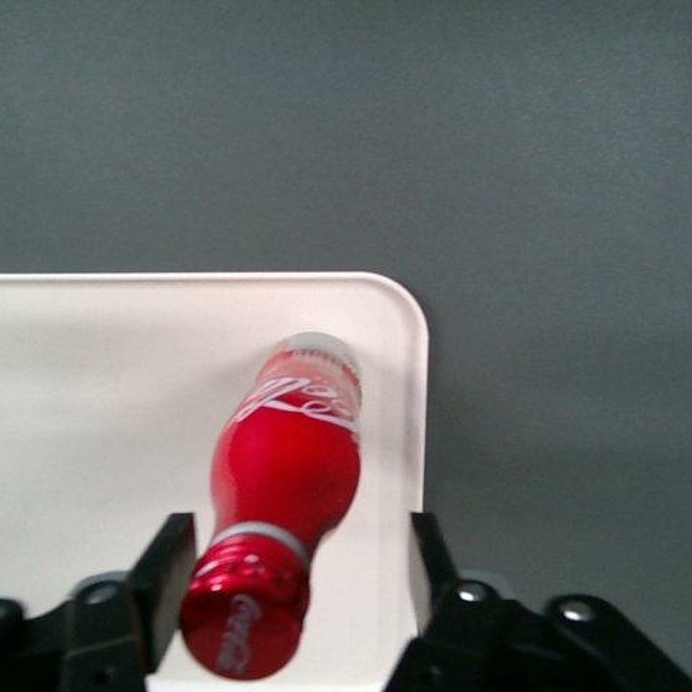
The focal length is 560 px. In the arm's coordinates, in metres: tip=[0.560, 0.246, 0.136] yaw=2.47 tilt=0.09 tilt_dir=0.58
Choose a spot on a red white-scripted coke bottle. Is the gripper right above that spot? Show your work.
Red white-scripted coke bottle: at (290, 469)
Where the gripper would land: (294, 537)
Gap right in the image ≈ -0.002 m
Gap up in the image ≈ 0.014 m
Image right, in the arm's axes = (cos(yaw), sin(yaw)) = (cos(2.47), sin(2.47)) = (-0.783, 0.622)
Image up, in the arm's axes = (-sin(yaw), cos(yaw)) = (-0.622, -0.783)
Move = gap right * image right + gap up * image up = -0.002 * (-0.783, 0.622) + 0.014 * (-0.622, -0.783) = (-0.007, -0.012) m
Goal = tip + move = (0.560, 0.246) + (-0.007, -0.012) = (0.553, 0.234) m
Distance to move = sqrt((-0.007)^2 + (-0.012)^2) = 0.014 m
Lined up (within 0.02 m)? 0.014 < 0.02, so yes
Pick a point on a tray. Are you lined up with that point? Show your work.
Tray: at (36, 418)
Where the gripper would land: (294, 537)
Gap right in the image ≈ -0.160 m
Gap up in the image ≈ -0.017 m (measured parallel to the ground, though from here the point appears above the landing spot)
Image right, in the arm's axes = (cos(yaw), sin(yaw)) = (cos(2.47), sin(2.47)) = (-0.783, 0.622)
Image up, in the arm's axes = (-sin(yaw), cos(yaw)) = (-0.622, -0.783)
Move = gap right * image right + gap up * image up = -0.160 * (-0.783, 0.622) + (-0.017) * (-0.622, -0.783) = (0.136, -0.086) m
Goal = tip + move = (0.560, 0.246) + (0.136, -0.086) = (0.696, 0.160) m
Distance to move = sqrt(0.136^2 + (-0.086)^2) = 0.161 m
Lined up (within 0.02 m)? 0.161 >= 0.02, so no
